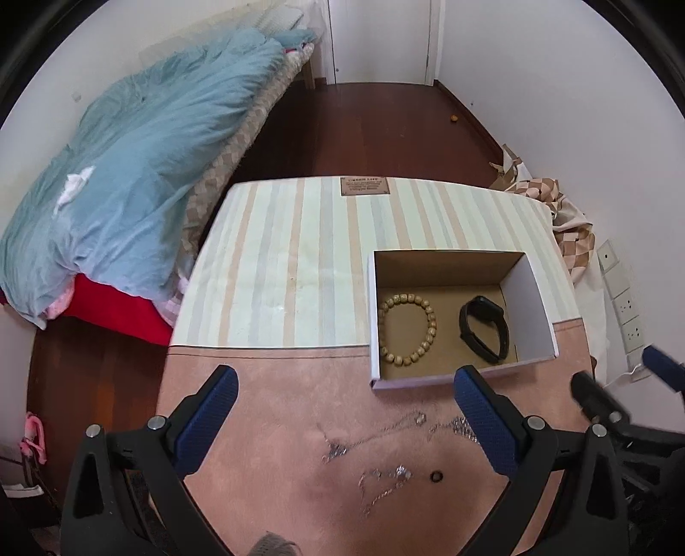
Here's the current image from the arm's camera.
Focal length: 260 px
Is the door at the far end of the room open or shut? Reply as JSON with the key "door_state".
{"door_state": "shut"}

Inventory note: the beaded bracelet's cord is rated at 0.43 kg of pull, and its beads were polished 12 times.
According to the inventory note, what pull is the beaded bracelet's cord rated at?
The beaded bracelet's cord is rated at 0.43 kg of pull.

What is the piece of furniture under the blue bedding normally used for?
It is normally used for sleeping or resting on.

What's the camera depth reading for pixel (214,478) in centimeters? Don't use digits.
Twenty-one centimetres

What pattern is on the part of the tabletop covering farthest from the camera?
It has a pattern of stripes.

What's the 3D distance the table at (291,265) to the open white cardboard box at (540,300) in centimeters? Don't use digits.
Twenty-nine centimetres

